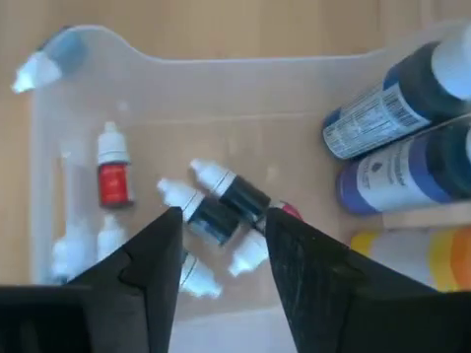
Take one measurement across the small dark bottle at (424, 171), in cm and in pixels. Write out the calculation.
Real size ≈ 3.2 cm
Edge pixels: (419, 135), (429, 205)
Size in the image = √((429 − 419)² + (205 − 135)²) = 71 px
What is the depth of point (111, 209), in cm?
16.9
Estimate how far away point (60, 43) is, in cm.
18.4
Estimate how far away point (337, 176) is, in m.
0.204
